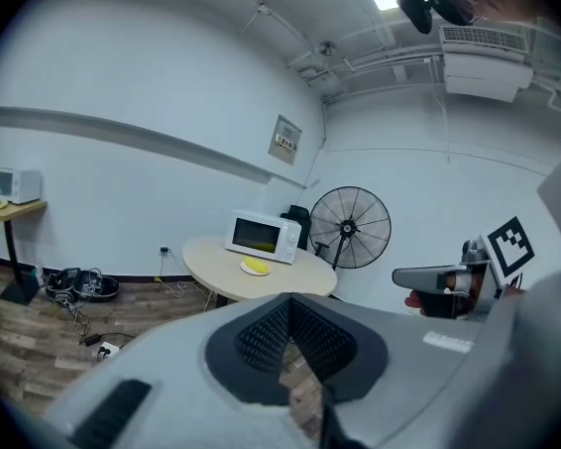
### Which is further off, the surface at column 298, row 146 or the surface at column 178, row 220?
the surface at column 298, row 146

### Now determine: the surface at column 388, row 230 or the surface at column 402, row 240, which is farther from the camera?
the surface at column 402, row 240

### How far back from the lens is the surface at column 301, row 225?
7.1 feet

